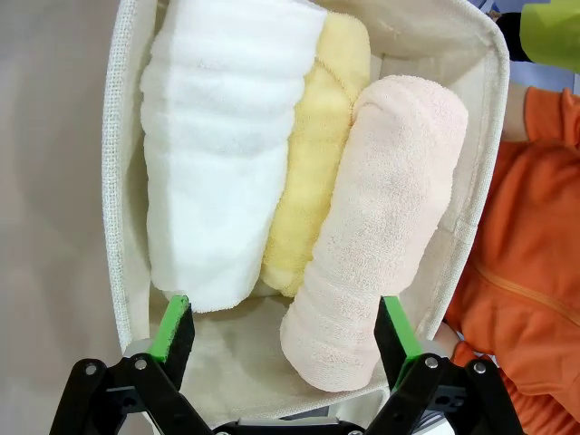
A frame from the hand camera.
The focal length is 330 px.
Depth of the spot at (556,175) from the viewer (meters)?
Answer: 0.340 meters
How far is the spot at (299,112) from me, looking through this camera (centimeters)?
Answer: 19.4 centimeters
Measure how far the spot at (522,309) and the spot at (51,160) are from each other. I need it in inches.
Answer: 22.1 inches
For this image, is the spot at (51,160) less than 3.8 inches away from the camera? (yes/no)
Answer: no
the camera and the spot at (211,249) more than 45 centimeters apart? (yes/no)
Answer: no
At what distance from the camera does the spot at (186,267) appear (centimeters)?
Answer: 17.7 centimeters
